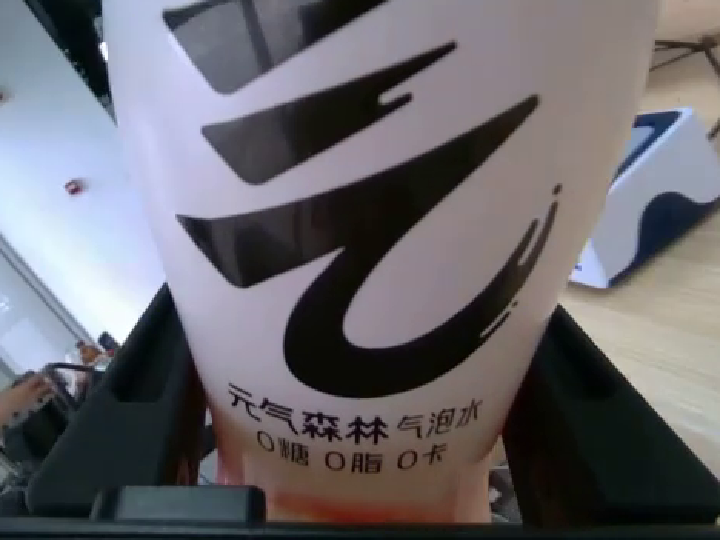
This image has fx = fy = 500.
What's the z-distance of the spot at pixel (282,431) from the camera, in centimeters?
7.7 centimeters

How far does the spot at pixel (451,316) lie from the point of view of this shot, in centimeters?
6.6 centimeters

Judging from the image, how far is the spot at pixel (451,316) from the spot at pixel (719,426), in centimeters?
23.3 centimeters

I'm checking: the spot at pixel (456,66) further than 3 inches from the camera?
no

